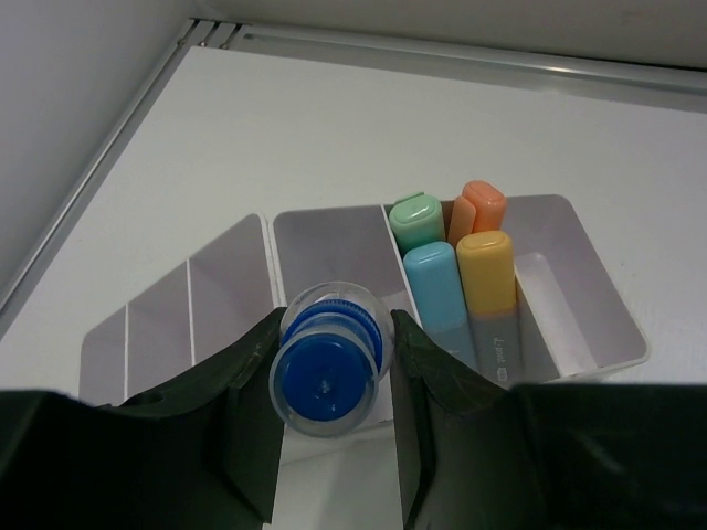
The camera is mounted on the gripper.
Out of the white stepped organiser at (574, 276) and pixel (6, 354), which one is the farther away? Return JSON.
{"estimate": "pixel (6, 354)"}
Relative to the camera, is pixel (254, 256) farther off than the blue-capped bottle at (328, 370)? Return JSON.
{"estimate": true}
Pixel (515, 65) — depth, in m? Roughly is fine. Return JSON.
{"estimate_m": 0.38}
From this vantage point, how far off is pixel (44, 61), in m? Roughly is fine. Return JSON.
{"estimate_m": 0.39}
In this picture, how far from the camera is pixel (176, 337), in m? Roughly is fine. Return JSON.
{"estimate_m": 0.24}
